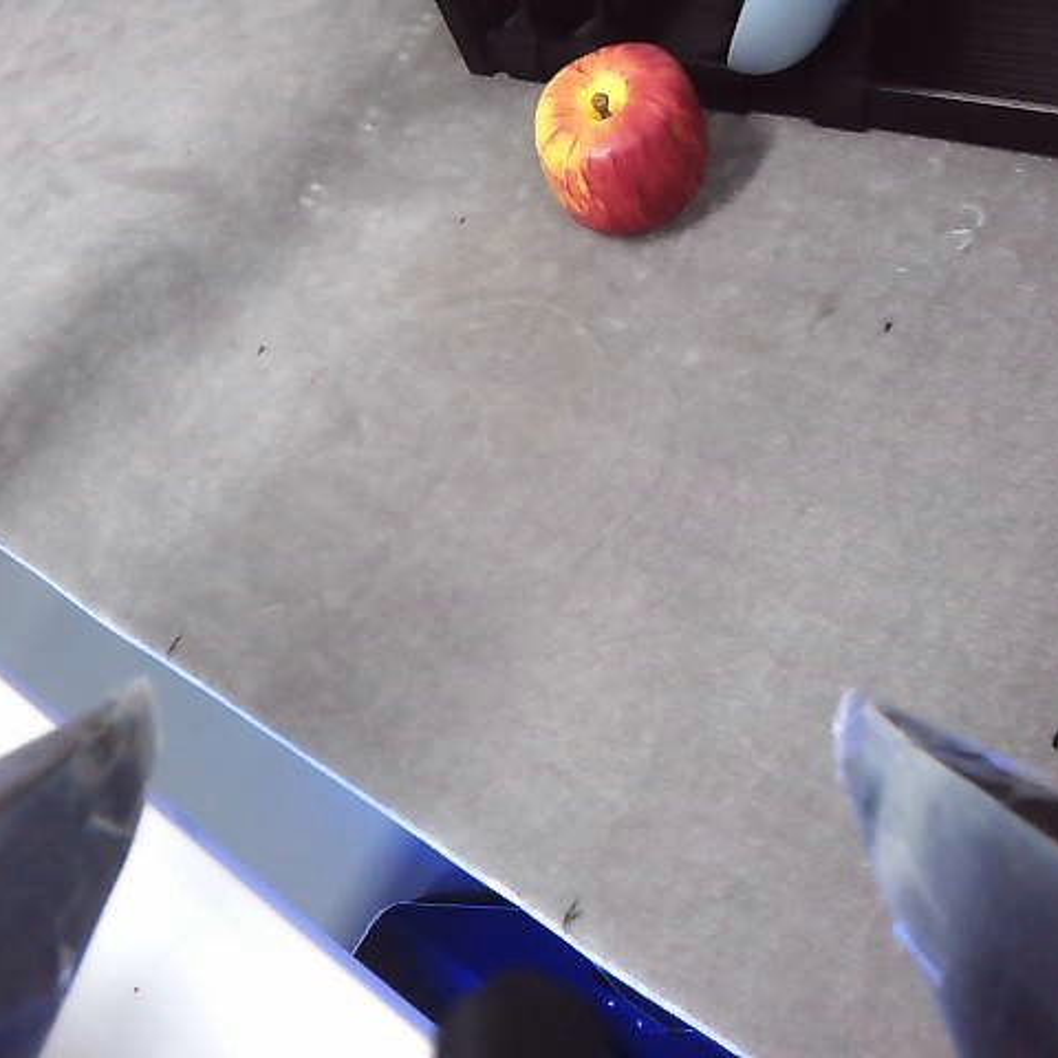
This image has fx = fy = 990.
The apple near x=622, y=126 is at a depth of 39.6 centimeters.
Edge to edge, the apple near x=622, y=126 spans 6.6 centimeters.
